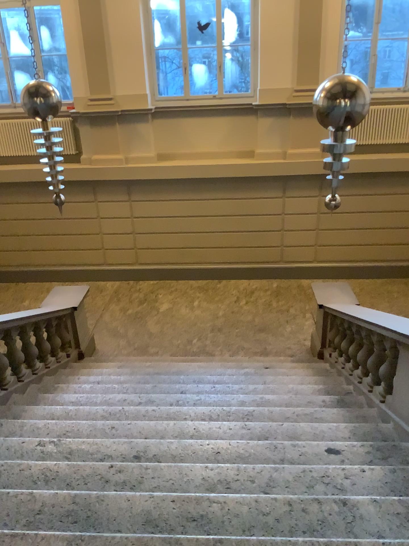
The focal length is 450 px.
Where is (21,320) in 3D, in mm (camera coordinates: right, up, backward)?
(-1754, -508, -4344)

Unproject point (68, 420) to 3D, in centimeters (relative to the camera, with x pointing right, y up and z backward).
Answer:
(-105, -119, -350)

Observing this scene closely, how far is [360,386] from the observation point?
4230 mm

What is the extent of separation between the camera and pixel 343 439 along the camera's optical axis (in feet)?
10.0

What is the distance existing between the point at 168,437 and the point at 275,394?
4.46ft

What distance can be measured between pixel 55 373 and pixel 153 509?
3005mm

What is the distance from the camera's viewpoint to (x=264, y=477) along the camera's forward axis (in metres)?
2.48

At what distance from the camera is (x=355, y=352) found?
427 cm

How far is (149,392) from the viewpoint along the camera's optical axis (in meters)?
4.22

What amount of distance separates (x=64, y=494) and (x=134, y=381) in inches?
89.5

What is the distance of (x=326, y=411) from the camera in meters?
3.62

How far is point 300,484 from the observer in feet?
7.93

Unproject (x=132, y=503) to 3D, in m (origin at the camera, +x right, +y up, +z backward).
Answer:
(-0.36, -1.18, -2.25)

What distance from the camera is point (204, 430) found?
126 inches

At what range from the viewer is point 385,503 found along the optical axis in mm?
2225

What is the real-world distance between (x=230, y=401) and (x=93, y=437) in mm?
1274
